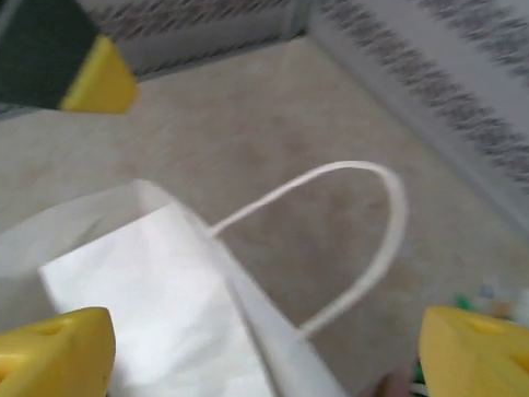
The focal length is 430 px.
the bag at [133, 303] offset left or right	left: 8.1 cm
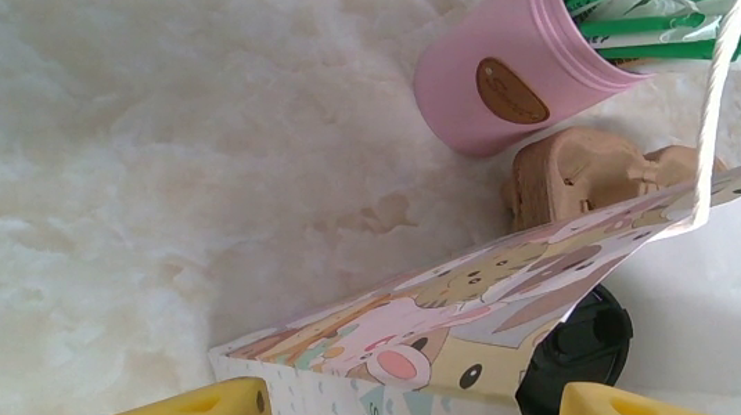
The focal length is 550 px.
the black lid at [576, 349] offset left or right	right: 8.3 cm
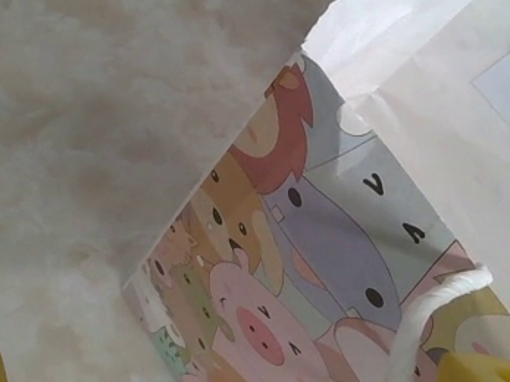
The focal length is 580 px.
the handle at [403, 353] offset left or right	right: 3.4 cm
